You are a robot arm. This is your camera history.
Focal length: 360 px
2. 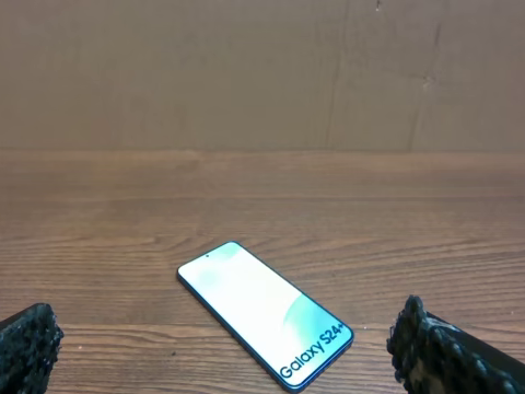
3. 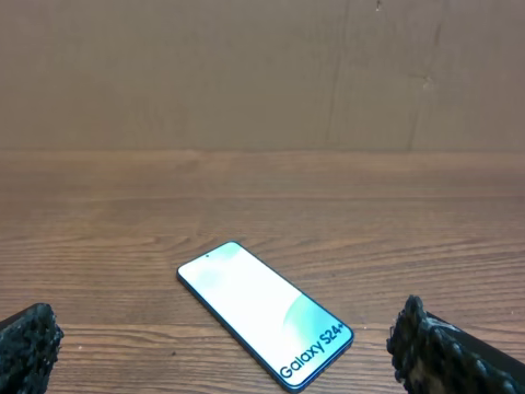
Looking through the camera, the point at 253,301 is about 30.9 cm away.
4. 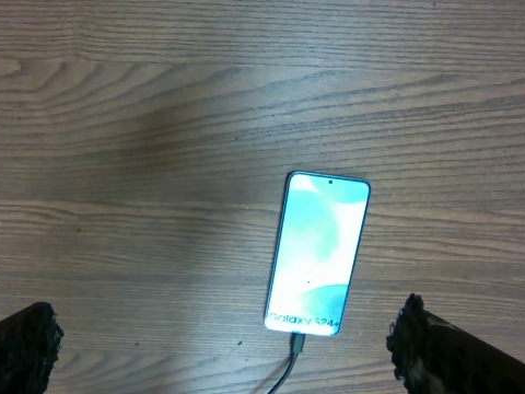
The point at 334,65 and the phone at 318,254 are 16.9 cm apart.
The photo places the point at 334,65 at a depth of 30.8 cm.
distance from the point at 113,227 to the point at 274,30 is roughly 22.6 cm
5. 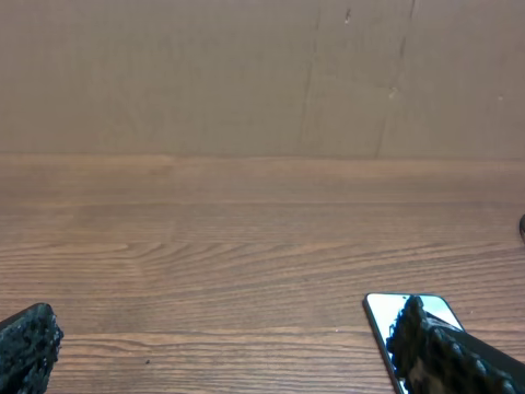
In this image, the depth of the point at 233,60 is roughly 55.6 cm.
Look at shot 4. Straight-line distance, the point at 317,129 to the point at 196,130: 10.7 cm.
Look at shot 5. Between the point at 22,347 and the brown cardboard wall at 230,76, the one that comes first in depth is the point at 22,347.
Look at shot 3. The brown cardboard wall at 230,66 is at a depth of 54.3 cm.
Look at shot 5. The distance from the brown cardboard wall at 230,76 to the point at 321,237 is 30.2 cm.
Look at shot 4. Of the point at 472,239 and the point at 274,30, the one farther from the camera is the point at 472,239.
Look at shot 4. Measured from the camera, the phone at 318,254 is 33.7 cm away.
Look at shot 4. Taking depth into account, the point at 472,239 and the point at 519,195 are 5.7 cm apart.
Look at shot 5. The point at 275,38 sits 55.0 cm from the camera.
